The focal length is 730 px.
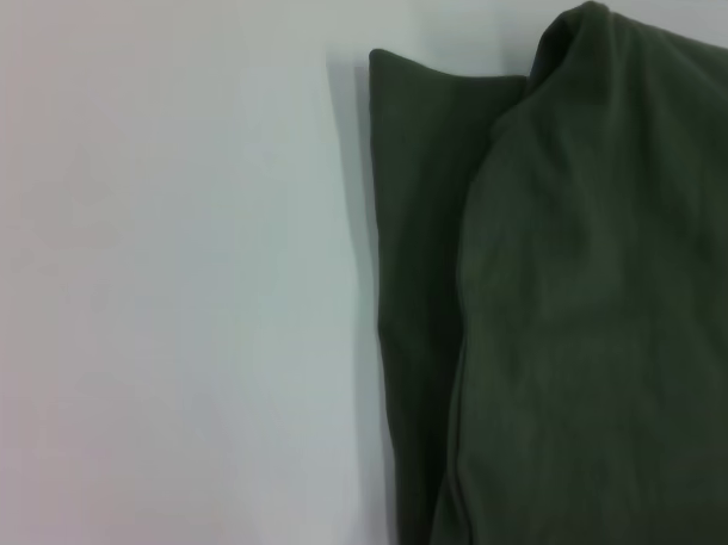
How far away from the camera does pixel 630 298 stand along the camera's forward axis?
0.26m

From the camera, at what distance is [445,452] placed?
0.747 ft

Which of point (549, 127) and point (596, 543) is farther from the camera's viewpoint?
point (549, 127)

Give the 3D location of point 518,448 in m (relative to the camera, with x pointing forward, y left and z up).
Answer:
(0.229, -0.048, -0.056)

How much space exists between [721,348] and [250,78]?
19.3 cm

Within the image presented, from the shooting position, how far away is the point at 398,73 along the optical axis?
27.3 centimetres

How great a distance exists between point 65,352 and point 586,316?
0.17m

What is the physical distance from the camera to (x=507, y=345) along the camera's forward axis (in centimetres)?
24.0

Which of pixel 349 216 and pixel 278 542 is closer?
pixel 278 542

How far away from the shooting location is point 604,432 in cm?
23.7

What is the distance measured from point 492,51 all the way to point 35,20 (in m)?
0.17

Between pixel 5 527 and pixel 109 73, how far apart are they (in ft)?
0.49

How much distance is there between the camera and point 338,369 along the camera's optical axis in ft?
0.77

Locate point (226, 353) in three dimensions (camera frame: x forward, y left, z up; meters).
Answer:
(0.228, 0.043, -0.026)

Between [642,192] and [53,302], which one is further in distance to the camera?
[642,192]

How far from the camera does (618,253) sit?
10.29 inches

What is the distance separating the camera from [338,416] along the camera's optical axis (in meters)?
0.23

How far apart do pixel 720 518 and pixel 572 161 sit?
0.423ft

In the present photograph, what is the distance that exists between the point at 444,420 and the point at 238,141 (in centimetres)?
11.9

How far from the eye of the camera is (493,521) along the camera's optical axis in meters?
0.22

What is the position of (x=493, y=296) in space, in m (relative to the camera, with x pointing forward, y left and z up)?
(0.245, -0.044, -0.008)
